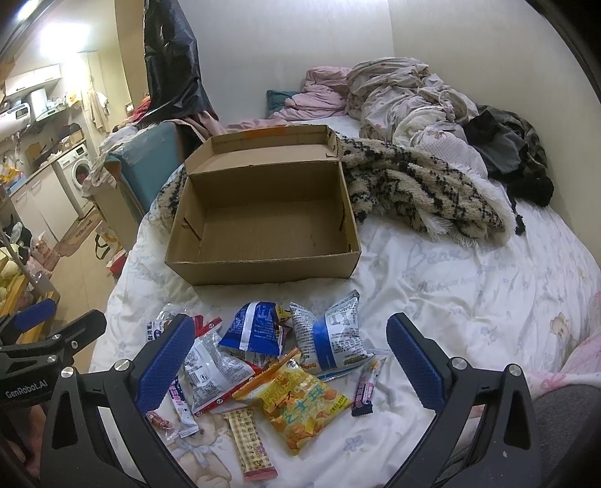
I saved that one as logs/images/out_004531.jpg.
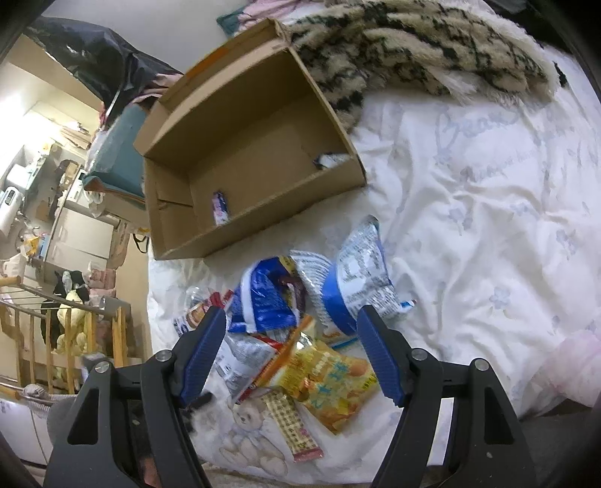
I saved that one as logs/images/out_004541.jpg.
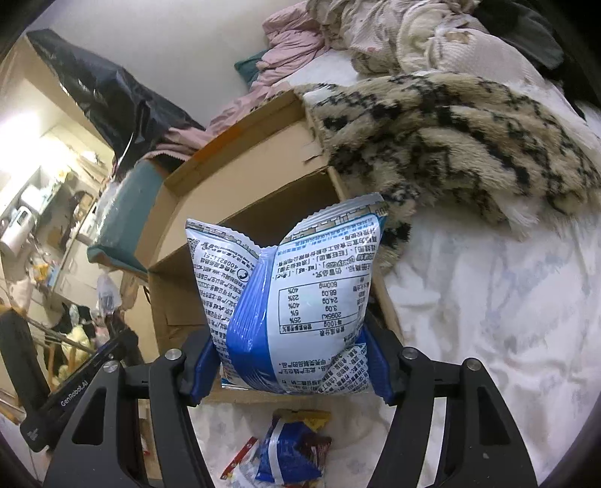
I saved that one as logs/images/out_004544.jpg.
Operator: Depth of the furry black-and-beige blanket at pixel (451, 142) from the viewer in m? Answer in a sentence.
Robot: The depth is 0.173 m.
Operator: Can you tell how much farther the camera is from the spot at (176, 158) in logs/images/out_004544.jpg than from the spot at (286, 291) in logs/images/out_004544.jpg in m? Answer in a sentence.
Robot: The spot at (176, 158) in logs/images/out_004544.jpg is 0.713 m farther back.
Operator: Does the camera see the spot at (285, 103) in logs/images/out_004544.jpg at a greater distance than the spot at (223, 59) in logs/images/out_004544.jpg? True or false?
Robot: False.
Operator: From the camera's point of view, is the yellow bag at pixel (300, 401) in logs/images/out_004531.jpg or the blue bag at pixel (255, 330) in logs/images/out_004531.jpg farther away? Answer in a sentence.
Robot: It would be the blue bag.
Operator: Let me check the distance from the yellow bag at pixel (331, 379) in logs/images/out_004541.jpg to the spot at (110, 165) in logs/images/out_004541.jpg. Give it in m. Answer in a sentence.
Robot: I'd say 0.716 m.
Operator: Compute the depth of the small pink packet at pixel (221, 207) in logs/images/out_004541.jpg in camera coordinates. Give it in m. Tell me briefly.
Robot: 0.343 m from the camera.
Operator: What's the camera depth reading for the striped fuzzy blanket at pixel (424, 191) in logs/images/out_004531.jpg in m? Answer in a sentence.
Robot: It's roughly 0.381 m from the lens.
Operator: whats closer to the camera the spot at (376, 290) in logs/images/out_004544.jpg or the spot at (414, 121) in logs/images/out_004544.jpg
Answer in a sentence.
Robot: The spot at (376, 290) in logs/images/out_004544.jpg is nearer the lens.
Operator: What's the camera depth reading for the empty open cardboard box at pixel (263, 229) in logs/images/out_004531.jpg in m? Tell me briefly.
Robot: 0.443 m, roughly.
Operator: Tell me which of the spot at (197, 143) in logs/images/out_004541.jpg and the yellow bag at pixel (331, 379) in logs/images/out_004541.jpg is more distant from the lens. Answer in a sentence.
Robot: The spot at (197, 143) in logs/images/out_004541.jpg is deeper.
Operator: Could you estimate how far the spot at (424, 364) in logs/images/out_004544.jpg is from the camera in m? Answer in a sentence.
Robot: It's about 0.067 m away.
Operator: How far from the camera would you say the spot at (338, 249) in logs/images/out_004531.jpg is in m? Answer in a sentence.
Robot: Its depth is about 0.409 m.
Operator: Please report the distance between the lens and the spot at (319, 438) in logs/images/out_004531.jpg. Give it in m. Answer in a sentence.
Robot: That's 0.194 m.
